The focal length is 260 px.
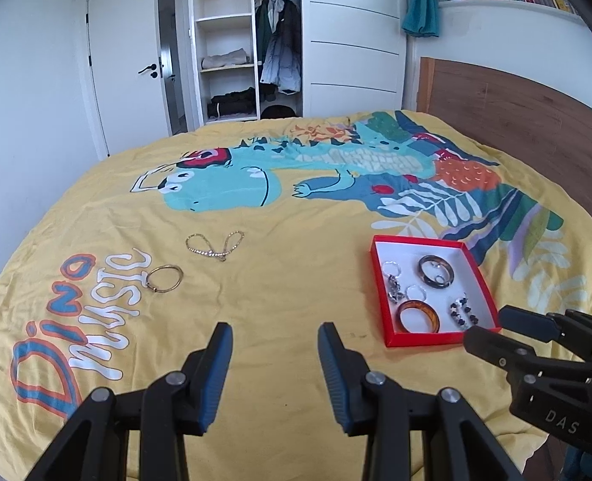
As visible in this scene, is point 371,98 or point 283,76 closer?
point 283,76

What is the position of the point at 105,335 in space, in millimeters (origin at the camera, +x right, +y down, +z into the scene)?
(-283, 138, 294)

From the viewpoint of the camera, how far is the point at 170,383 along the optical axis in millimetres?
68

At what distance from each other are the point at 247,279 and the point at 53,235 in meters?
0.640

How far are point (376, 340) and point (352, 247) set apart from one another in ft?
0.654

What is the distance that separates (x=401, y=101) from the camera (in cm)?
159.6

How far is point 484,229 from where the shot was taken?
1.747ft

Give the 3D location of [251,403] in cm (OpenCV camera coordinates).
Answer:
(-4.8, 18.5, 25.3)

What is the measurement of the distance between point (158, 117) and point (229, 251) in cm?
172.5

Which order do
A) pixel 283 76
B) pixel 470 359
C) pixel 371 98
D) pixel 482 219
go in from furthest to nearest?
pixel 371 98, pixel 283 76, pixel 482 219, pixel 470 359

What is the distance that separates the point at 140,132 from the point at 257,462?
7.264 feet

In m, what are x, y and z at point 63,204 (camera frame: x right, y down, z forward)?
(-0.865, -0.162, 0.684)

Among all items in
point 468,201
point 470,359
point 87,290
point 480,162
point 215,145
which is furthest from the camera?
point 215,145

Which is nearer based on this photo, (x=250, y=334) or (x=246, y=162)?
(x=250, y=334)

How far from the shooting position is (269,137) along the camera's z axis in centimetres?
100.3

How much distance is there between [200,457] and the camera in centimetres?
19.1

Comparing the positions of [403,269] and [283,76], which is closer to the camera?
[403,269]

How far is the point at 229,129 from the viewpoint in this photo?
1.118 metres

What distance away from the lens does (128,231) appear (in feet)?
1.655

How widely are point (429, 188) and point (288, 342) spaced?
2.031 ft

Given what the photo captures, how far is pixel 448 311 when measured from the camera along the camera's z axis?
1.208 feet

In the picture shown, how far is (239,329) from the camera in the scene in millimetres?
341

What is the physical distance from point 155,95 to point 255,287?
1.836 metres
